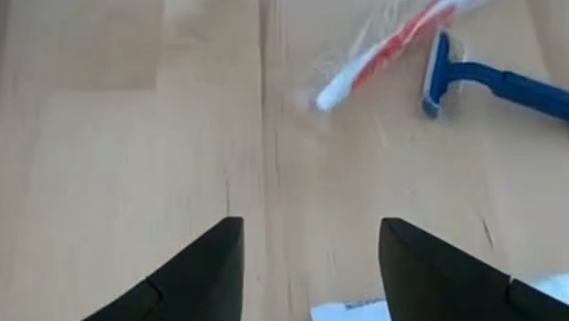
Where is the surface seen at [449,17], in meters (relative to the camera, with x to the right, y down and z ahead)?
(0.081, -0.070, 0.248)

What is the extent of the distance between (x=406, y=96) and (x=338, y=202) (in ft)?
0.203

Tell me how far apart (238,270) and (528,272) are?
0.141 m

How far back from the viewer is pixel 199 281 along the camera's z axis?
0.075 m

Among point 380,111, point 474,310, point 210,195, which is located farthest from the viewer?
point 380,111

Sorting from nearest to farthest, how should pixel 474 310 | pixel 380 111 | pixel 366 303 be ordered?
1. pixel 474 310
2. pixel 366 303
3. pixel 380 111

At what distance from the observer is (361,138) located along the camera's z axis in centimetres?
21.2

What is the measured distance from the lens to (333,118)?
0.216 meters

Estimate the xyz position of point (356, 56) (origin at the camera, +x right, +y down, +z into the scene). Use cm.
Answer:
(3.3, -4.8, 23.3)

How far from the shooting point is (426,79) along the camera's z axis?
0.221 m

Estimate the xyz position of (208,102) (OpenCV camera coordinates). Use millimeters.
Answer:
(-33, -25, 215)

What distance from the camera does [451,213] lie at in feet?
0.654

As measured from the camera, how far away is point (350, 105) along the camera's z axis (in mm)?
220

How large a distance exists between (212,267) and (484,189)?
0.513ft

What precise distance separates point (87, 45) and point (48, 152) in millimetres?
56

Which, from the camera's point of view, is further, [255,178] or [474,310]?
[255,178]

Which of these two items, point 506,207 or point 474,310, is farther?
point 506,207

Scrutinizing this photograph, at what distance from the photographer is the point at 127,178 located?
0.645 ft

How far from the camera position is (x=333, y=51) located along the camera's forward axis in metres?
0.233

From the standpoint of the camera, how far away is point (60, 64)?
220mm

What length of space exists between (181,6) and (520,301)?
0.212 metres

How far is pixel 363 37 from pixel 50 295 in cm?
17.3

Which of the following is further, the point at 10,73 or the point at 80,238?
the point at 10,73
